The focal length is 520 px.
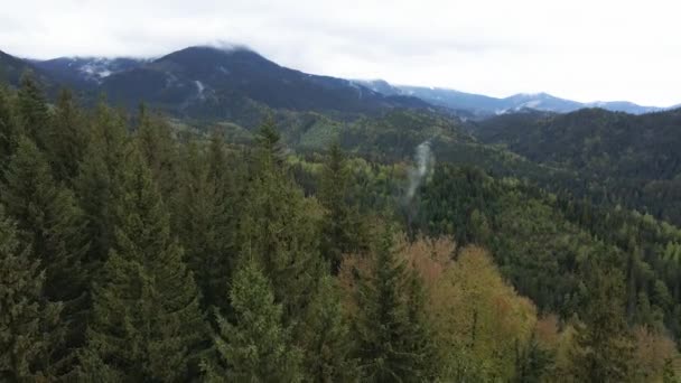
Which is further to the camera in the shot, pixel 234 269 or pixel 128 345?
pixel 234 269

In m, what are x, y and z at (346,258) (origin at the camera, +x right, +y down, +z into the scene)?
(0.49, 5.31, 41.66)

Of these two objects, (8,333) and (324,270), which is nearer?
(8,333)

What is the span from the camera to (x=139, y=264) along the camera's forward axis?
23.5m

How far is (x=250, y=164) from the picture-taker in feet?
202

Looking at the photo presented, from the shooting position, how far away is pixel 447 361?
3584 centimetres

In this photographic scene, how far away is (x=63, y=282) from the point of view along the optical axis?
1147 inches

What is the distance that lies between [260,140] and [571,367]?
32.3m

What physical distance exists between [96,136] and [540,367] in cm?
4391

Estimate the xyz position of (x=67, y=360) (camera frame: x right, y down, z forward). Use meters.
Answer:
(-13.16, 8.13, 25.20)

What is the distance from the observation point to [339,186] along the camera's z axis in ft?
141

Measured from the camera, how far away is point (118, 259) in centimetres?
2361

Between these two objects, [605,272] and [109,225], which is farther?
[605,272]

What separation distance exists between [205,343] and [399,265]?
40.4 feet

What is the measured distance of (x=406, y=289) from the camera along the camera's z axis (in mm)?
31312

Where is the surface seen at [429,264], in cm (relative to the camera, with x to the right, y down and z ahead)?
(812, 669, 4766)

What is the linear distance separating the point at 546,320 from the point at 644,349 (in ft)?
59.0

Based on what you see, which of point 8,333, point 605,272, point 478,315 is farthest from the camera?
point 478,315

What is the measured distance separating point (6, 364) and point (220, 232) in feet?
54.7

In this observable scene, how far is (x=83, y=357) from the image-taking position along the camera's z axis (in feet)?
75.7

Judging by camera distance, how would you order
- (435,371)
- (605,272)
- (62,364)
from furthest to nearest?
(605,272) > (435,371) > (62,364)

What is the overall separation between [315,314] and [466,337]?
92.3 feet

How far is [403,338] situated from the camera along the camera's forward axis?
29859 millimetres
